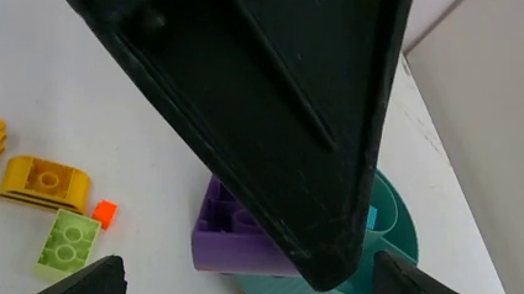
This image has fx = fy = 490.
Scanning the photo from the right edge inward, does the purple lego at (229, 242) show up later than the yellow rectangular plastic brick at (33, 180)? Return JSON.
Answer:
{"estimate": "no"}
Suppose a sheet of paper hides the photo's left half. Would most of the yellow rectangular plastic brick at (33, 180) be hidden? Return JSON.
Answer:
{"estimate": "yes"}
If your eyes travel down the frame, which of the purple lego at (229, 242) or the yellow rectangular plastic brick at (33, 180) is the final one they meet? Return JSON.
Answer:
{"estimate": "the purple lego"}
A gripper starting at the camera moves straight at a fixed speed. Which of the purple lego at (229, 242) or the yellow rectangular plastic brick at (33, 180) takes less time to reach? Return JSON.
Answer:
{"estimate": "the purple lego"}
Does the yellow rectangular plastic brick at (33, 180) fail to be farther from the lens than the purple lego at (229, 242)? Return JSON.
Answer:
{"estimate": "no"}
